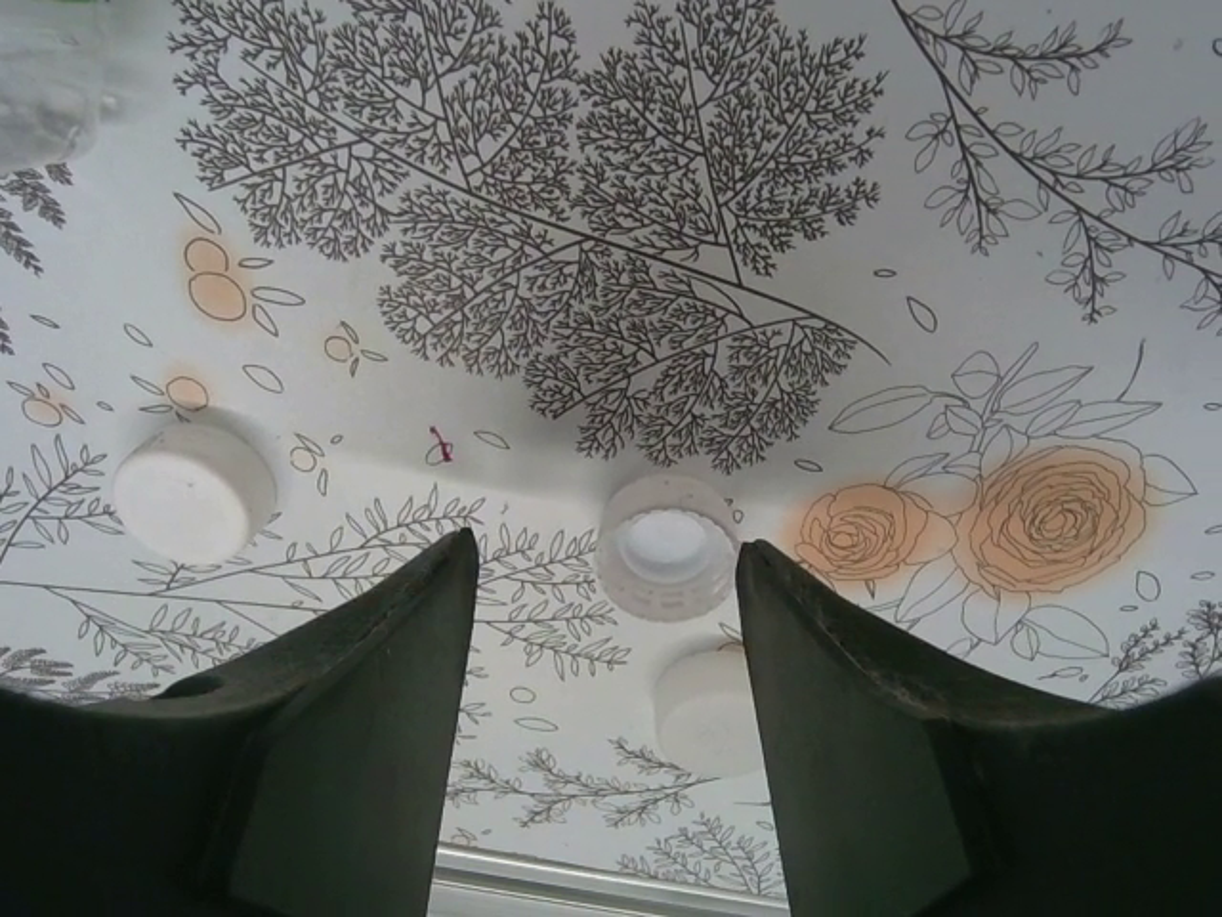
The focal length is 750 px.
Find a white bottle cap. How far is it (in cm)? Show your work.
Position in the image: (193, 491)
Edge pixels: (143, 443), (245, 545)
Span in pixels = √((245 - 143)² + (545 - 443)²) = 144 px
Physical span ≈ 2.9 cm
Distance = focal length · physical span / span in pixels = 750 · 2.9 / 144 = 15.1 cm
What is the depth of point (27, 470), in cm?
16.7
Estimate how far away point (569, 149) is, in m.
0.13
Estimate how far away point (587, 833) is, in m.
0.22
